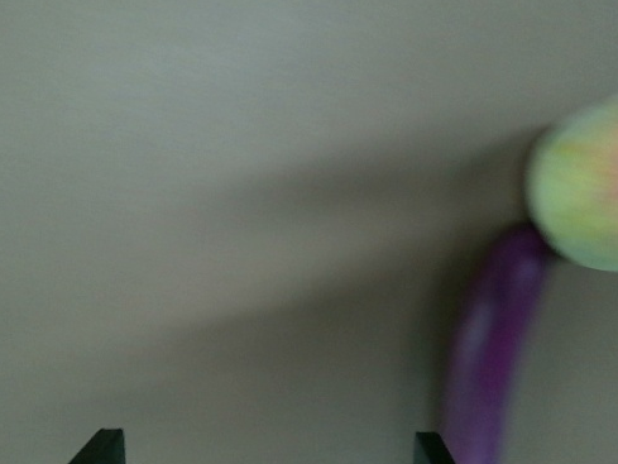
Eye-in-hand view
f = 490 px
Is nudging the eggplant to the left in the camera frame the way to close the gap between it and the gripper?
yes
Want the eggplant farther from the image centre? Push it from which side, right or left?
left
